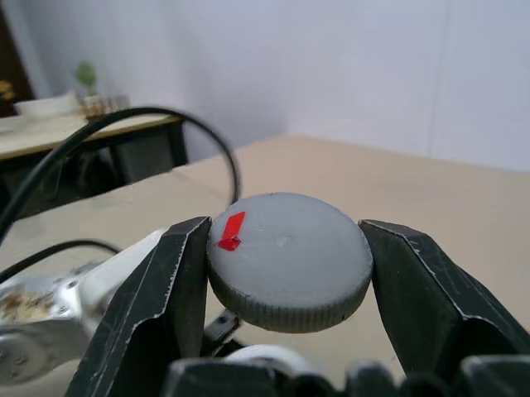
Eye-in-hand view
breadth of the lid - 4.5 centimetres
the lid depth estimate - 8.8 centimetres
